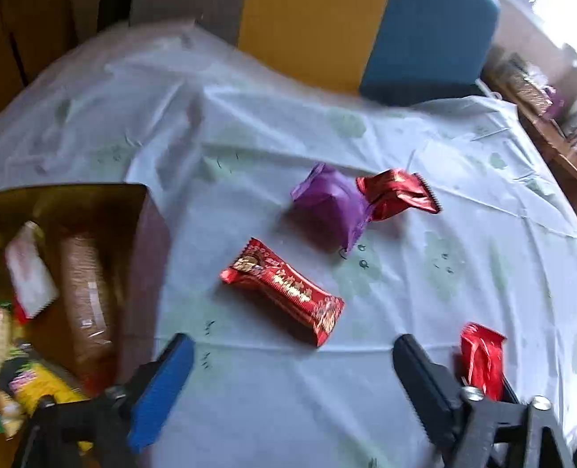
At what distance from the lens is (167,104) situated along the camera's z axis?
0.262 m

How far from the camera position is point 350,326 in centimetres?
17.8

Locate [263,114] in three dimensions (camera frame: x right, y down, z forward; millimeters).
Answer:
(-27, -131, 275)

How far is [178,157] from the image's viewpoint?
0.223 meters

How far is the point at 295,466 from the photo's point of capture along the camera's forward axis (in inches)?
4.78

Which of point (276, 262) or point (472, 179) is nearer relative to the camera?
point (276, 262)

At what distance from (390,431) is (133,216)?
231 mm

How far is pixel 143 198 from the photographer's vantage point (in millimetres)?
148

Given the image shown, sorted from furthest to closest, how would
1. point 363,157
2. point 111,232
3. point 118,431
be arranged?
1. point 363,157
2. point 111,232
3. point 118,431

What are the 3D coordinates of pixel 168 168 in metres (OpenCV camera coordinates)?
(-0.105, -0.059, 0.218)

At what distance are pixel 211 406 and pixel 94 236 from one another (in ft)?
0.456

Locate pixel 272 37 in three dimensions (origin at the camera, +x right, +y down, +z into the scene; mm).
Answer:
(-45, -557, 618)

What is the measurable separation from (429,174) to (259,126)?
0.644 ft

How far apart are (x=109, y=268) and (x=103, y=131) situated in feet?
0.568

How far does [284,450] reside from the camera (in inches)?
4.99

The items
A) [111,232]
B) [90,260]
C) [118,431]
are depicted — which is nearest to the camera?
[118,431]

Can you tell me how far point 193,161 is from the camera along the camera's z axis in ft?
0.728

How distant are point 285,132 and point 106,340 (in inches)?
9.34

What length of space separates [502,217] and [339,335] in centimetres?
28.5

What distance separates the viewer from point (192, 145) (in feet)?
0.748

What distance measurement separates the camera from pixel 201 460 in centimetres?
11.4

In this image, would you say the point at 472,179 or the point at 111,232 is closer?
the point at 111,232

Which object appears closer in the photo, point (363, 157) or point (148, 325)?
point (148, 325)
